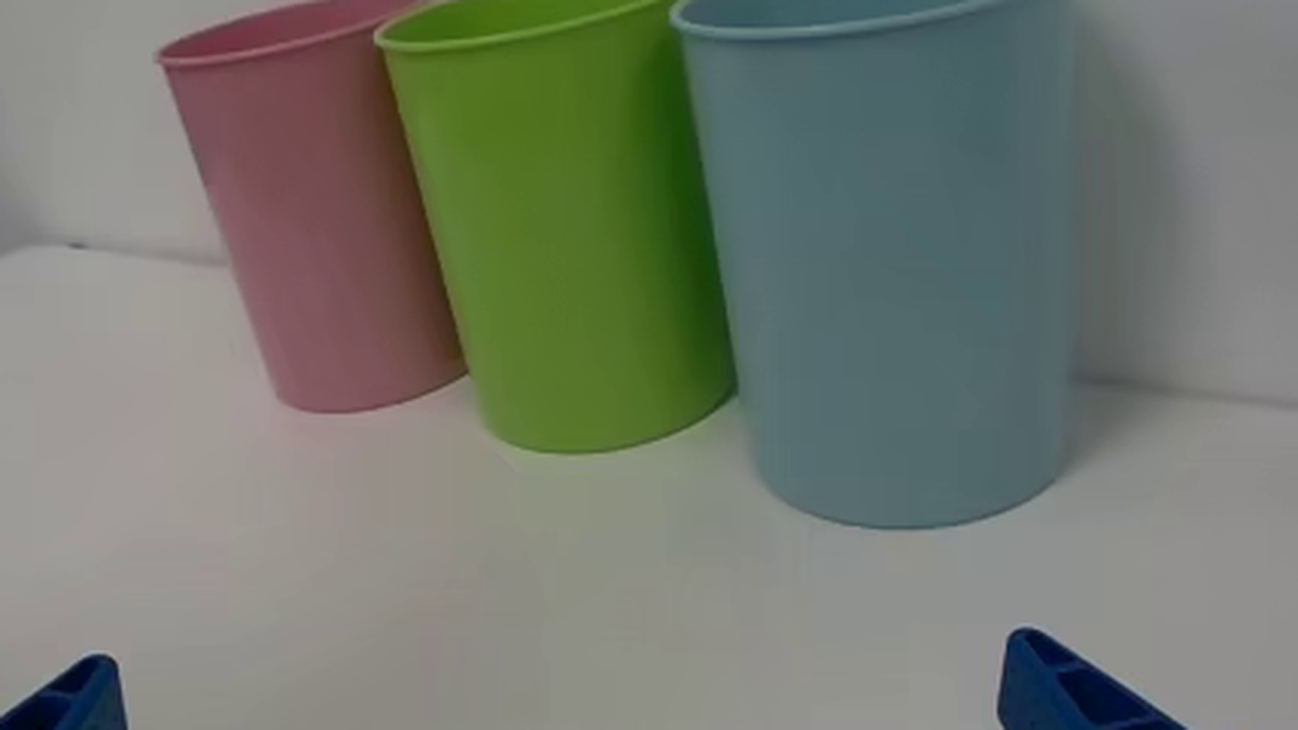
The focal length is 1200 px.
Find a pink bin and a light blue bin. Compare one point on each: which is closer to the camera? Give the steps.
Pink bin: at (302, 153), depth ≈ 66.1 cm
Light blue bin: at (889, 193), depth ≈ 45.8 cm
Comparison: 45.8 < 66.1
Answer: light blue bin
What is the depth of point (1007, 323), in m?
0.489
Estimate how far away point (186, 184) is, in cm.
100.5
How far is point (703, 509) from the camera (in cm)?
56.6
